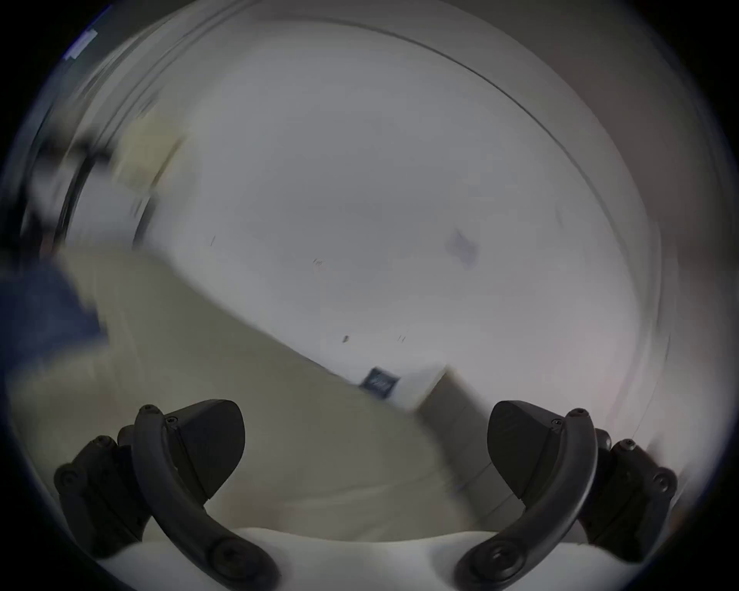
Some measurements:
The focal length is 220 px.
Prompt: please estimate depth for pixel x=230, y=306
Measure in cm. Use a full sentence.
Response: In camera coordinates, pixel x=230, y=306 has a depth of 106.4 cm.

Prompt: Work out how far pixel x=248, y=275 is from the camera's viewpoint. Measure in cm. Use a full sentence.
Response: The camera sees pixel x=248, y=275 at a depth of 106.9 cm.

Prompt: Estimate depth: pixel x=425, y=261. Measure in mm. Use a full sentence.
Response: The range from the camera to pixel x=425, y=261 is 1188 mm.

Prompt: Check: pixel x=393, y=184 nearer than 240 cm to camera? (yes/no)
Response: Yes

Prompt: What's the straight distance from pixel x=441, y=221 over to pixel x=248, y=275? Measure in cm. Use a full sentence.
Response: The distance separating pixel x=441, y=221 and pixel x=248, y=275 is roughly 112.9 cm.

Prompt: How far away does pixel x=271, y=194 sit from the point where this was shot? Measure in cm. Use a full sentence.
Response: The depth of pixel x=271, y=194 is 105.0 cm.

